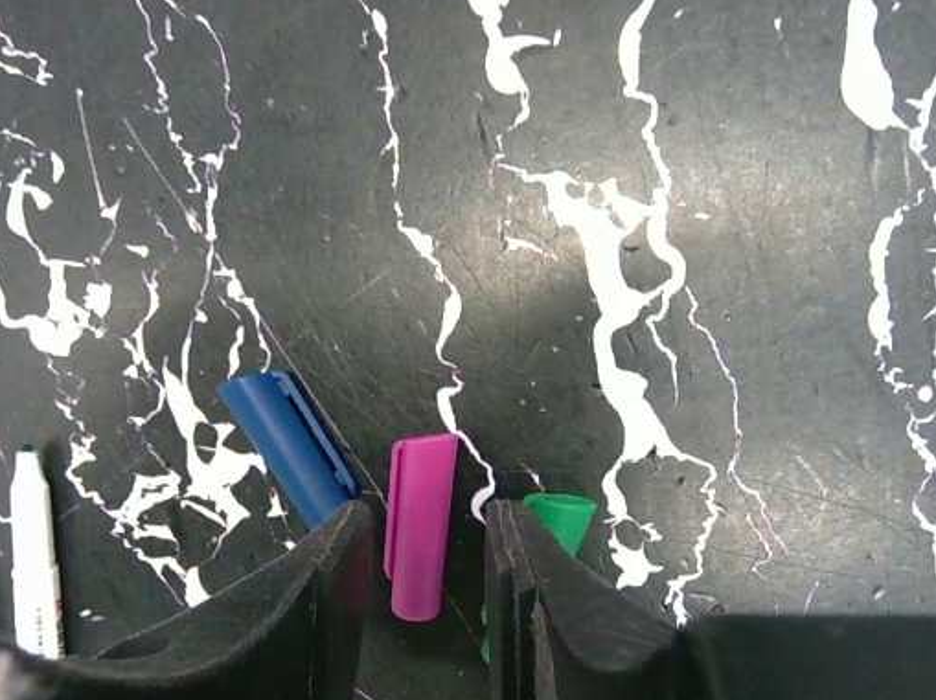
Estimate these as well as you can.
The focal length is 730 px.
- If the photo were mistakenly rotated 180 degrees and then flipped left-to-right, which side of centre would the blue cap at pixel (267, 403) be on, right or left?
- Left.
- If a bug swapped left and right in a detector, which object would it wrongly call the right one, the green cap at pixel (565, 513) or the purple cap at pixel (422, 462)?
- The purple cap.
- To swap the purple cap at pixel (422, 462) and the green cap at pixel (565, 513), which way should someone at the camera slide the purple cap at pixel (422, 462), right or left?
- Right.
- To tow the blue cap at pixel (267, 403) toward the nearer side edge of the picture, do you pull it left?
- Yes.
